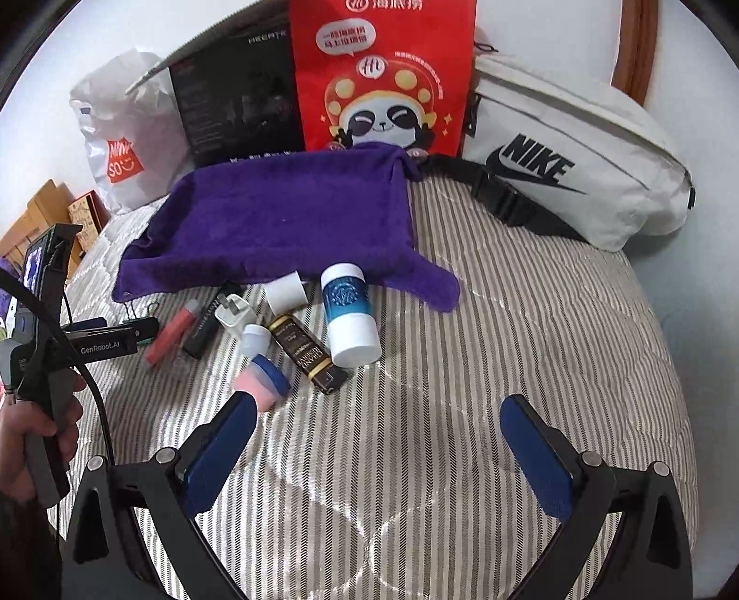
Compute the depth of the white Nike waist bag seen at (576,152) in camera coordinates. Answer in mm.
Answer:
240 millimeters
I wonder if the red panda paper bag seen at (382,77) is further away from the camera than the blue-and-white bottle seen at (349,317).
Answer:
yes
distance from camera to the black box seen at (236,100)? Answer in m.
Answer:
0.323 meters
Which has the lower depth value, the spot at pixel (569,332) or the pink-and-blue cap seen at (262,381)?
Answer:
the pink-and-blue cap seen at (262,381)
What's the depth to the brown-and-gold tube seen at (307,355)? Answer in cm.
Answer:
21.0 centimeters
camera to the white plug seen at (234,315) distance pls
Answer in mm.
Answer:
212 millimeters
